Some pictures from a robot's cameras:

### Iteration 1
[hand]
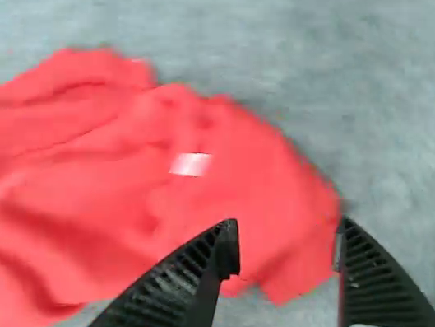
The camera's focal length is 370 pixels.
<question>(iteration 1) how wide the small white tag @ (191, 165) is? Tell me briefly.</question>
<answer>roughly 1.6 centimetres</answer>
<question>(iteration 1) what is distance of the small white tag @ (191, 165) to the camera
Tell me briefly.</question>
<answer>Estimated at 26.4 centimetres.</answer>

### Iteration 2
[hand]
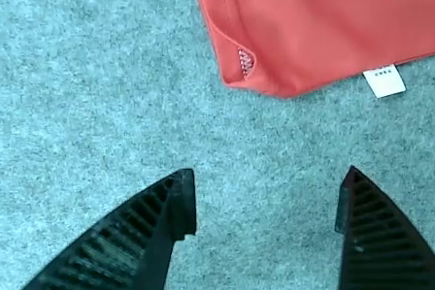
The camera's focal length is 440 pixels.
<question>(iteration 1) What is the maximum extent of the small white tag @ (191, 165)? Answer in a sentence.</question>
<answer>I'd say 2.5 centimetres.</answer>
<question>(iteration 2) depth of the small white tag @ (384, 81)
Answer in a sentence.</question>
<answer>That's 22.0 centimetres.</answer>
